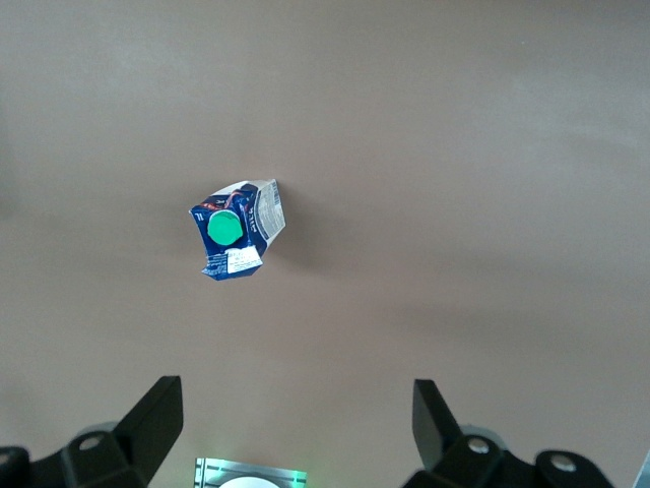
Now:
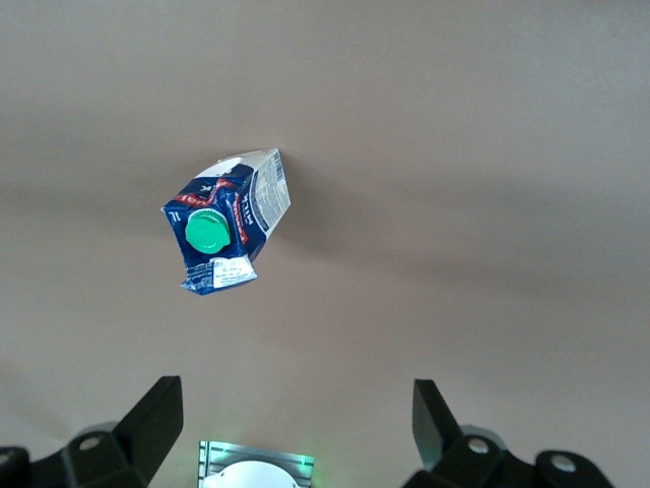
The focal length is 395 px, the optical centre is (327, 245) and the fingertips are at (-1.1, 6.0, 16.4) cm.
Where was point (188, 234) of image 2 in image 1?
[209, 229]
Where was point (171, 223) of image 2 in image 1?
[196, 221]
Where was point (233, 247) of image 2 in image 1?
[244, 239]
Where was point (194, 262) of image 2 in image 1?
[213, 252]
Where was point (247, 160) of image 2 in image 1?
[252, 182]
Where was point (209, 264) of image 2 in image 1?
[224, 255]
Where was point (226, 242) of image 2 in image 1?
[240, 234]
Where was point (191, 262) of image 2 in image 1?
[211, 252]
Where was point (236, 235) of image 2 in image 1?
[247, 230]
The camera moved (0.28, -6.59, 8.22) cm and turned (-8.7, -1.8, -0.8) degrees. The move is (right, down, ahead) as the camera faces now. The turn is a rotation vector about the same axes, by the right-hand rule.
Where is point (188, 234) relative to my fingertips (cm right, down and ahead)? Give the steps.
Match in image 1: (209, 229)
Lens distortion: small
With the camera's turn undone = (209, 229) rotated by (8.7, 1.8, 0.8) degrees = (221, 167)
Parallax in y = 167 - 234 = -67 px
Pixels from centre = 167 - 245 = -78 px
Depth = (focal length * move down - pixels from centre * move ahead) / parallax = (395 * (-6.59) - (-78) * 8.22) / (-67) = (-2603.05 - (-641.16)) / (-67) = -1961.89 / (-67) = 29.3 cm
Right of the camera = (x - centre x) * depth / focal length = (188 - 327) * 29.3 / 395 = -10.3 cm
Down from the camera = (y - centre y) * depth / focal length = (234 - 245) * 29.3 / 395 = -0.8 cm
Offset = (right, down, depth) - fingertips = (-10.3, -0.8, 29.3) - (-1.1, 6.0, 16.4) = (-9.2, -6.8, 12.9) cm
Would closing now pinch that exact spot? no
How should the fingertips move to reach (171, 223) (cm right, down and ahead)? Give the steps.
Match in image 1: (196, 221)
Lens distortion: small
With the camera's turn undone = (196, 221) rotated by (8.7, 1.8, 0.8) degrees = (208, 159)
Parallax in y = 159 - 223 = -64 px
Pixels from centre = 159 - 245 = -86 px
Depth = (focal length * move down - pixels from centre * move ahead) / parallax = (395 * (-6.59) - (-86) * 8.22) / (-64) = (-2603.05 - (-706.92)) / (-64) = -1896.13 / (-64) = 29.6 cm
Right of the camera ≈ -11.8 cm
Down from the camera ≈ -1.7 cm
Offset = (right, down, depth) - fingertips = (-11.8, -1.7, 29.6) - (-1.1, 6.0, 16.4) = (-10.7, -7.7, 13.2) cm
Would closing now pinch that exact spot? no
